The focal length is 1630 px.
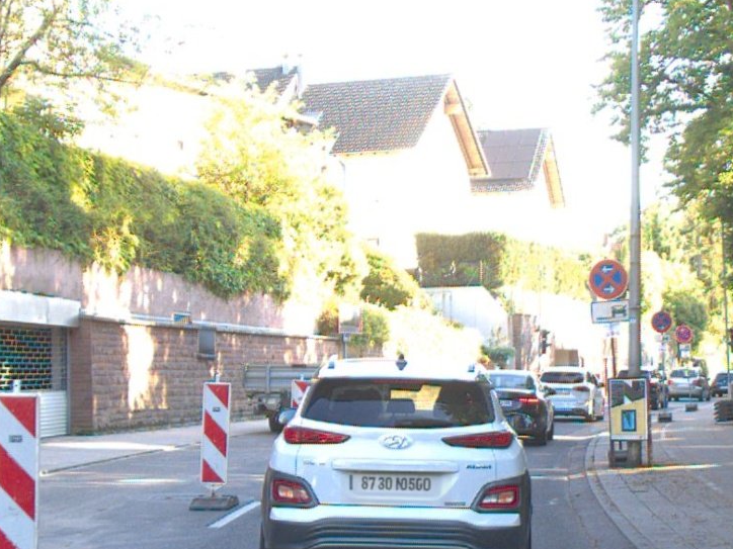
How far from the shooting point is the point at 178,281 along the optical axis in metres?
41.3

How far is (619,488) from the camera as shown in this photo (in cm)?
1992

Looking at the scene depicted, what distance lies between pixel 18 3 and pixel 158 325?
7.71 metres

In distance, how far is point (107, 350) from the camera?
34.1 m

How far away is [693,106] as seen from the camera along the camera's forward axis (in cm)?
4372

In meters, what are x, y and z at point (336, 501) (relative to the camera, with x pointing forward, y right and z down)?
(10.05, -0.18, 1.34)

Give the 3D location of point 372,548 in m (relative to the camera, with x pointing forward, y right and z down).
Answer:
(10.04, 0.03, 1.61)

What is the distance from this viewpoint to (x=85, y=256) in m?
34.7

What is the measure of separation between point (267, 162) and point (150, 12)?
17.1 m

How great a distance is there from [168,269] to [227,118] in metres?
12.9

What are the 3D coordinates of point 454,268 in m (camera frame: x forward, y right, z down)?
(78.34, 4.18, -0.25)

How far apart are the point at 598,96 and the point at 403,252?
37.6 metres

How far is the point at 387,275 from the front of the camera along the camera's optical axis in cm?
7599

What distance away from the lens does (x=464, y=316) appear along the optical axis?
3029 inches

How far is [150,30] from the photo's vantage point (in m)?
34.3

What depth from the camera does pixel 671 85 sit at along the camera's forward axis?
142 ft

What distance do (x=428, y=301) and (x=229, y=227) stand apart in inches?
1216
